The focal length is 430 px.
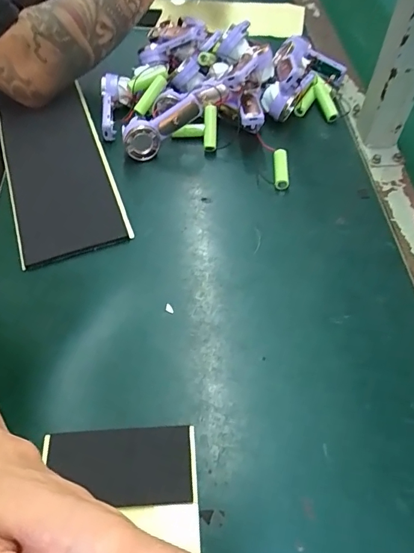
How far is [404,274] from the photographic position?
39.1 cm

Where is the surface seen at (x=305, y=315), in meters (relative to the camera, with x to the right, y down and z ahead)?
(0.084, 0.033, 0.367)

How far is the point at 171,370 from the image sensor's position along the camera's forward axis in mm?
343

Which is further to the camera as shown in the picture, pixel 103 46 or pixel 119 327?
pixel 103 46

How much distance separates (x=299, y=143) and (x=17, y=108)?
0.342 m

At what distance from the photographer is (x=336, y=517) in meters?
0.282

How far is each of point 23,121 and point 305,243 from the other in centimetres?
37.3

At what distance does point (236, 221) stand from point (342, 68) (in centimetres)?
26.6

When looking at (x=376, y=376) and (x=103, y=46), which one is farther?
(x=103, y=46)

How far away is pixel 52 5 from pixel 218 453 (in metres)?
0.490

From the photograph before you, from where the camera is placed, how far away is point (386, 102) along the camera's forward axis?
448mm

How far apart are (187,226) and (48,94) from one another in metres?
0.240

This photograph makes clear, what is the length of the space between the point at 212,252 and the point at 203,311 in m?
0.067

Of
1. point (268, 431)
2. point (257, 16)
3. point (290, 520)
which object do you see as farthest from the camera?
point (257, 16)

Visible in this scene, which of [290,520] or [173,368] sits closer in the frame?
[290,520]

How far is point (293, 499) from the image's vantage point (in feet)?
0.941

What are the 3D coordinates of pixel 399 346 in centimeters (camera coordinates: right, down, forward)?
(15.9, 5.8, 35.3)

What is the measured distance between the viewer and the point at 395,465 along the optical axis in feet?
0.981

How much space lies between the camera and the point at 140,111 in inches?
19.45

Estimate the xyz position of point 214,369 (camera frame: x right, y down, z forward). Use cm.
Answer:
(0.6, 7.5, 34.3)

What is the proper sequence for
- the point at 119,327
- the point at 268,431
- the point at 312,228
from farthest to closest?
the point at 312,228 > the point at 119,327 > the point at 268,431

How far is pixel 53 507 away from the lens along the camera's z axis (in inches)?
6.24

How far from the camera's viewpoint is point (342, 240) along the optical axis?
0.408 meters
